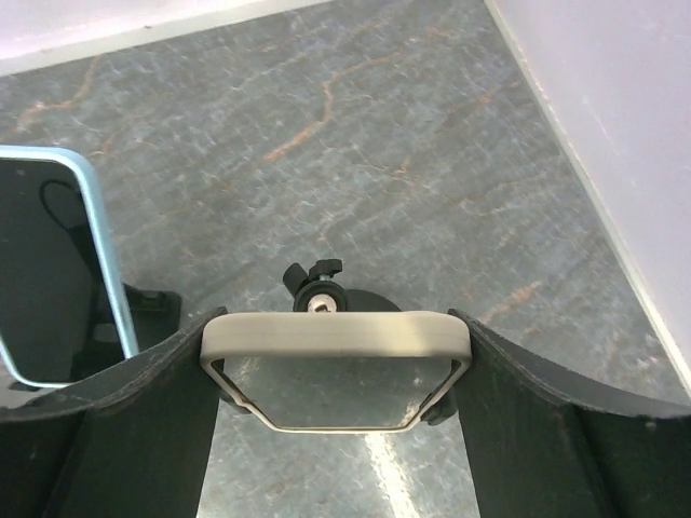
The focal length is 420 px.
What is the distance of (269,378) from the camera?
0.411 feet

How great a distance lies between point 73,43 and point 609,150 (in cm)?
55.5

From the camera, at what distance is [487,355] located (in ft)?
0.346

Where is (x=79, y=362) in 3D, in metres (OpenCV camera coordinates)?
(-0.161, 0.062, 0.254)

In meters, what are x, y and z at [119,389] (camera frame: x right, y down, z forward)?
(-0.044, 0.025, 0.081)

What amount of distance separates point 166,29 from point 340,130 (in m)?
0.219

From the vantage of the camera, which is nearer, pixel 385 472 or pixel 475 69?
pixel 385 472

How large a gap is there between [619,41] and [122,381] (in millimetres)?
465

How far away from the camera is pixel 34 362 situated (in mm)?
253

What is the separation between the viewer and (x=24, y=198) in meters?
0.201

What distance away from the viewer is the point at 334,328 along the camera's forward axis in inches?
4.34

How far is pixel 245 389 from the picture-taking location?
0.443 ft

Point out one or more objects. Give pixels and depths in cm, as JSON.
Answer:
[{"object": "beige-cased phone", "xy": [335, 335], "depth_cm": 11.0}]

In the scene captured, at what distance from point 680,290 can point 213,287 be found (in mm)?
429

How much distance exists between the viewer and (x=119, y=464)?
0.241 feet

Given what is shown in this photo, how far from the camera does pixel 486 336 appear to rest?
0.115 meters

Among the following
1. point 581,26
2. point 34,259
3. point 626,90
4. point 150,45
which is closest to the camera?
point 34,259

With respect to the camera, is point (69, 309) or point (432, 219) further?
point (432, 219)
